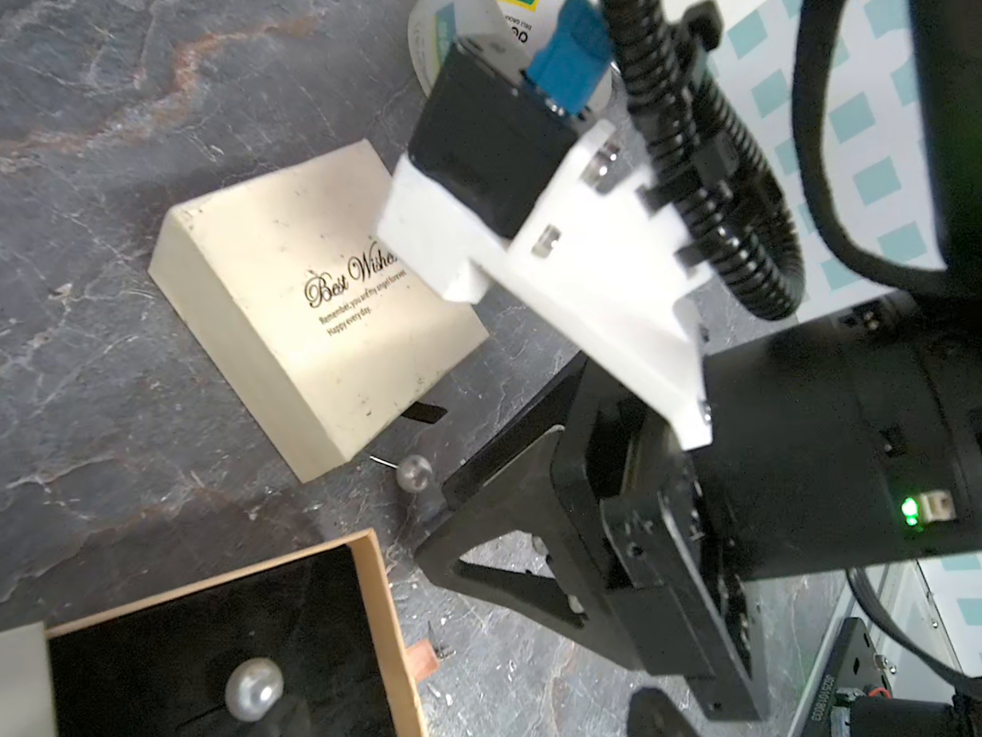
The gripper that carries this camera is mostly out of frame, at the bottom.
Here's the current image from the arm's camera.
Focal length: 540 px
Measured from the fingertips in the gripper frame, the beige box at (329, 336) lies 4.1 cm to the left, 3.8 cm up and 9.2 cm forward.
